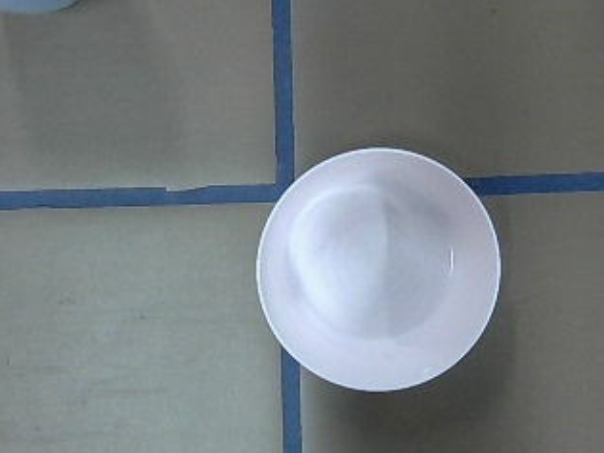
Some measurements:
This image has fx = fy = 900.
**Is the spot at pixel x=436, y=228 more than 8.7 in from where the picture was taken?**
Yep.

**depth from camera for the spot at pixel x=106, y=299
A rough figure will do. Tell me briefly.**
Measured from the camera, the spot at pixel x=106, y=299 is 0.48 m away.

